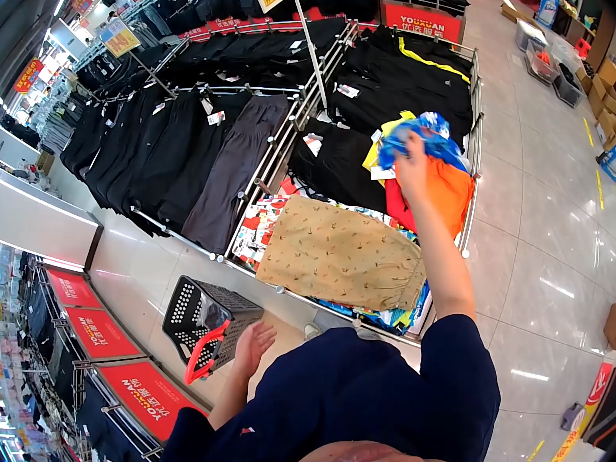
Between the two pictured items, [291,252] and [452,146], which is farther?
[291,252]

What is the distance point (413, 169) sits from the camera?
16.80 inches

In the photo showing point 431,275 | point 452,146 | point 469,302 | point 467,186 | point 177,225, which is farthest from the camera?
point 177,225

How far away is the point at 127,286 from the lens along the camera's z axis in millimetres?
1808

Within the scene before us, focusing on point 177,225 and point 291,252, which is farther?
point 177,225

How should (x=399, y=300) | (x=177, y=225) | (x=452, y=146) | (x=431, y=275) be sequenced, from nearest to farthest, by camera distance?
(x=431, y=275), (x=452, y=146), (x=399, y=300), (x=177, y=225)

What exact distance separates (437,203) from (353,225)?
325 mm

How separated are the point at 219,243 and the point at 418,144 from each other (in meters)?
0.682

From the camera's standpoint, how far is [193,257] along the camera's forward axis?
168.6 cm

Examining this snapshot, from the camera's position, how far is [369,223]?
715 mm

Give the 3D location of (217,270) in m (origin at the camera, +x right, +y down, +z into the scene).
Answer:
(-0.629, 0.279, 1.610)

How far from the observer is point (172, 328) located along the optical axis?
3.756 feet

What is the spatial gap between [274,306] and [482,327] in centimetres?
139.7

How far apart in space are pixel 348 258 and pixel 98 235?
2645mm

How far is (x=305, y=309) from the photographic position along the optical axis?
4.945ft

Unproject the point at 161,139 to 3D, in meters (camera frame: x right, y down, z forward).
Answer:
(-0.747, -0.468, 1.033)

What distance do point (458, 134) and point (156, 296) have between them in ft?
7.502

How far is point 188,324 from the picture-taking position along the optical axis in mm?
1281

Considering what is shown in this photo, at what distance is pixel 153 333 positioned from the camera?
1584 mm

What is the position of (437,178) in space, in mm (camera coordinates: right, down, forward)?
(449, -179, 749)

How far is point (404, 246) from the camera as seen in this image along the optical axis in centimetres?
69.2

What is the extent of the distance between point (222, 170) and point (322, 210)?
18.10 inches

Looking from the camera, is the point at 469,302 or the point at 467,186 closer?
the point at 469,302
